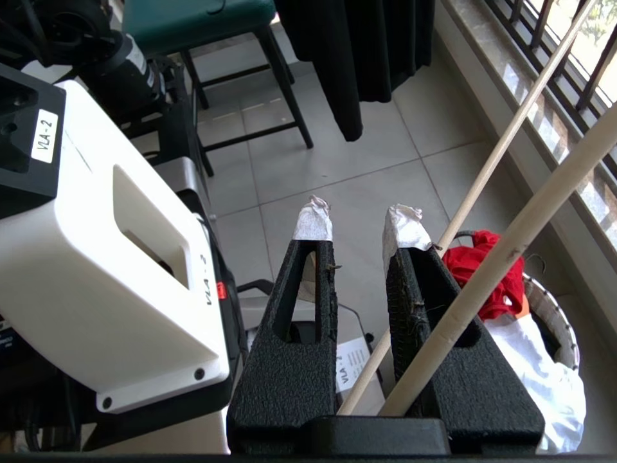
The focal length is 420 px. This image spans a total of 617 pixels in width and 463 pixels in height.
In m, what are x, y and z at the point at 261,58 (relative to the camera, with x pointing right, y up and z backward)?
(-0.193, 0.711, -1.725)

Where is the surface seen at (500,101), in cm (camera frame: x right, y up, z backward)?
(59.0, 40.1, -126.6)

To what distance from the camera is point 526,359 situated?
2.575 feet

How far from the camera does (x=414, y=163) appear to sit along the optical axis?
4.837ft

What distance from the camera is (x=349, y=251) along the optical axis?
54.03 inches

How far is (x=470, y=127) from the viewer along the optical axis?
1.489 m

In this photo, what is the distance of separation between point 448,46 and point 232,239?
110.0 centimetres

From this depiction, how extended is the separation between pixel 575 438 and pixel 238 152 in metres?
1.409

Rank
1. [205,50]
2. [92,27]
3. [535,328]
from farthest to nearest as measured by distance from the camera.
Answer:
[205,50], [535,328], [92,27]

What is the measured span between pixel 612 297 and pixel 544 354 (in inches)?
13.83

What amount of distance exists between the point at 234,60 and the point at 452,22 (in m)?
0.840

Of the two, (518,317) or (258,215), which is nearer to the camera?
(518,317)

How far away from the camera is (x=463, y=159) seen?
1.435 metres

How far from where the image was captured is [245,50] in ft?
5.514

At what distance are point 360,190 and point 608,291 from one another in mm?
788

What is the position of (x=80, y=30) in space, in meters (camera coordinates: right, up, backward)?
(-0.275, 0.243, -0.513)

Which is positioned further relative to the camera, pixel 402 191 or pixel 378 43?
pixel 402 191

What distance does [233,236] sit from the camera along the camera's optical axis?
4.940 ft

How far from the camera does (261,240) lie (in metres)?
1.470

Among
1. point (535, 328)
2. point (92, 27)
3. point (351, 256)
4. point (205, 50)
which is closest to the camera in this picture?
point (92, 27)

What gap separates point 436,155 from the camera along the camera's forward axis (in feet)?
4.814

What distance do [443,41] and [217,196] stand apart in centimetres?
107.0

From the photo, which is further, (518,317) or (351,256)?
(351,256)
